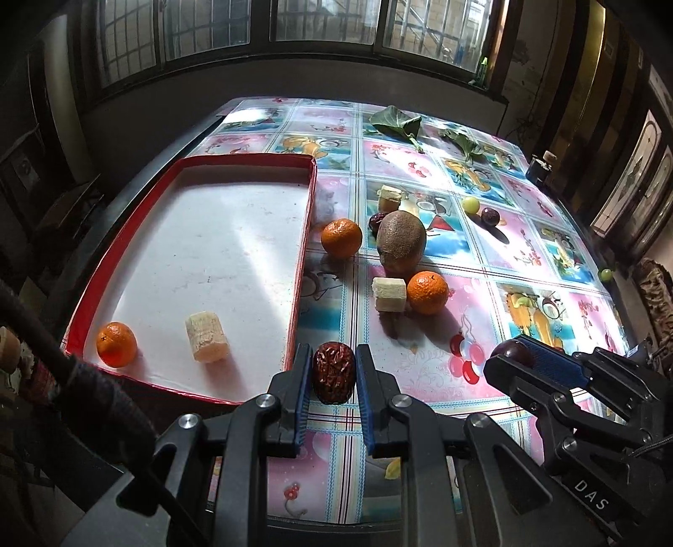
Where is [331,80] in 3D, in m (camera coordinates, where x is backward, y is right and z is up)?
(-0.965, -0.011, 0.983)

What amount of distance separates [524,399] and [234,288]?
213mm

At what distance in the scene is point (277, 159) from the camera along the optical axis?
0.985ft

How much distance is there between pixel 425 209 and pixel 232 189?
0.780ft

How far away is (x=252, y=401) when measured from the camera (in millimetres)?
79

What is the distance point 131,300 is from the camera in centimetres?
18.5

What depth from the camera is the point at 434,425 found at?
0.218 feet

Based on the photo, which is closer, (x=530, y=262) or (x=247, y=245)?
(x=247, y=245)

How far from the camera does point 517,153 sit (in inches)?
19.47

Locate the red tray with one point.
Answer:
[301, 236]

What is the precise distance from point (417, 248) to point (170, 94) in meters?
1.553

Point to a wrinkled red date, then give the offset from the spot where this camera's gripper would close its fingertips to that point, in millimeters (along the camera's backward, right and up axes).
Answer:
(333, 373), offset (22, 0, -3)

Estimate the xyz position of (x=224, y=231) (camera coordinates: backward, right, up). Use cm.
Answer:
(-24.2, -11.1, 5.4)

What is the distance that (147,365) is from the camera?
0.155m

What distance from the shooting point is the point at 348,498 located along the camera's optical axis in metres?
0.120

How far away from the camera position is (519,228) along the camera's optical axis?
1.001 ft

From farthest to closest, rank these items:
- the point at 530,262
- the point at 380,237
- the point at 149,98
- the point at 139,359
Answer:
the point at 149,98, the point at 530,262, the point at 380,237, the point at 139,359

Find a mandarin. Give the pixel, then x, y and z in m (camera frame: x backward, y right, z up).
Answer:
(117,344), at (-0.134, -0.156, -0.043)

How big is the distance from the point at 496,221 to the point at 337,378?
299mm

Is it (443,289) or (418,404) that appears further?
(443,289)
